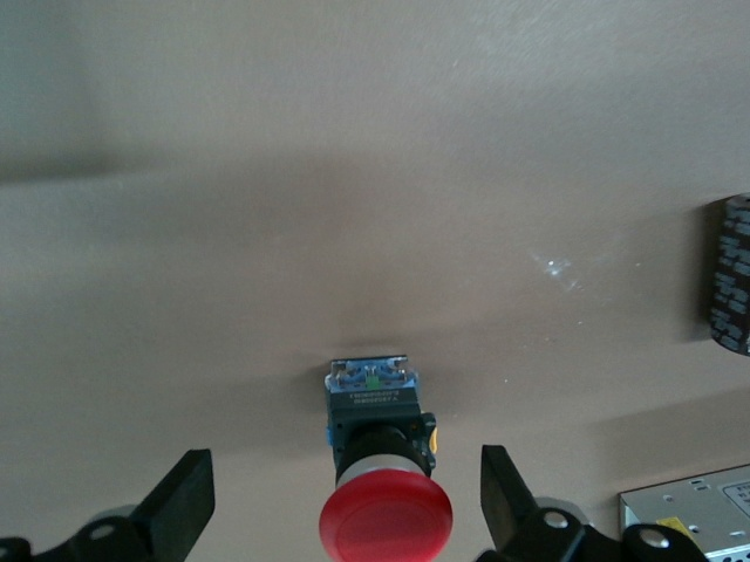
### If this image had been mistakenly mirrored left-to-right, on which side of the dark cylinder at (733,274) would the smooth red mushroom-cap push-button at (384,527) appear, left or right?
Right

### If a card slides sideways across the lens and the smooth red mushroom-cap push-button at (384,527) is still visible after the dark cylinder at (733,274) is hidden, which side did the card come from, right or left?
Right

